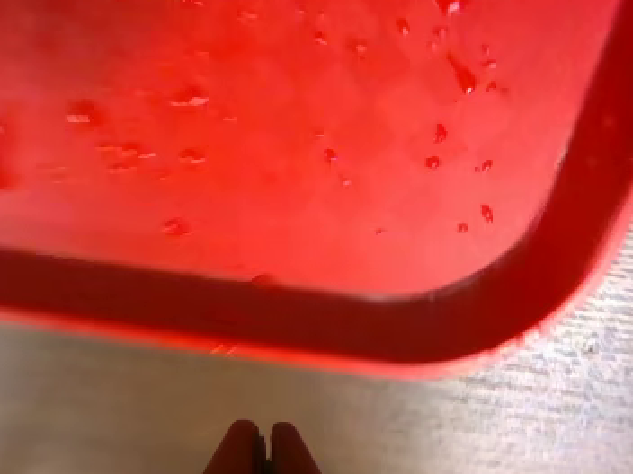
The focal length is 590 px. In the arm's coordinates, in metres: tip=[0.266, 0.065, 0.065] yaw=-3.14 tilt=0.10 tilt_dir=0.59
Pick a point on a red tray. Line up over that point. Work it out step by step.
Red tray: pixel (272, 137)
Spot straight below the gripper: (285, 232)
Offset right in the image: about -0.004 m
Offset up in the image: about 0.027 m
Image right, in the arm's axes = (cos(yaw), sin(yaw)) = (cos(-3.14), sin(-3.14)) = (-1.000, -0.002)
Image up, in the arm's axes = (-sin(yaw), cos(yaw)) = (0.002, -1.000)
Move = offset right * image right + offset up * image up = -0.004 * (-1.000, -0.002) + 0.027 * (0.002, -1.000) = (0.004, -0.027) m
New position = tip + move = (0.266, 0.065) + (0.004, -0.027) = (0.270, 0.038) m
Length of the move = sqrt(0.004^2 + (-0.027)^2) = 0.027 m
Lined up before the move (within 0.02 m)? 0.027 >= 0.02, so no
